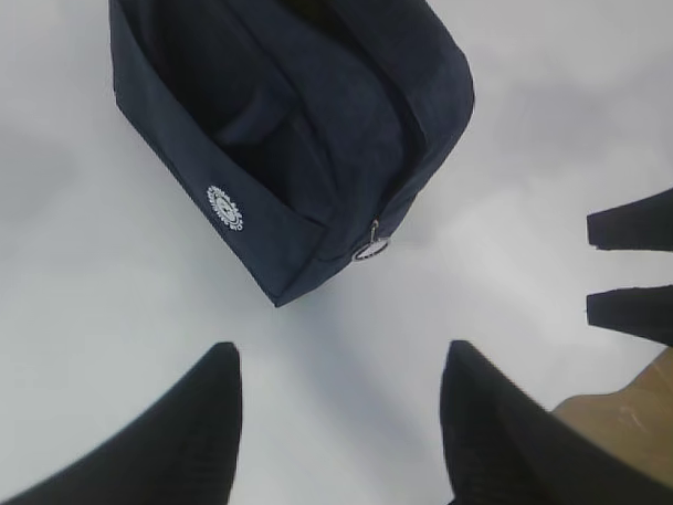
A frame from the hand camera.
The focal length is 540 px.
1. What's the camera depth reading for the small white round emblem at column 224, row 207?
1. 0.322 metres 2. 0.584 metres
1
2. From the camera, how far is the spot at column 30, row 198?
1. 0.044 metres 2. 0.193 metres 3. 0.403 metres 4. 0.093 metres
3
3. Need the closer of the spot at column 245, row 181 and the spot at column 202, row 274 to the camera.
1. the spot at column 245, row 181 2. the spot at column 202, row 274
1
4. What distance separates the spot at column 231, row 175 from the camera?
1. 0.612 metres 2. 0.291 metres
2
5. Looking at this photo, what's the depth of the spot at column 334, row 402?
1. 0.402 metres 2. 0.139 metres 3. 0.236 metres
1
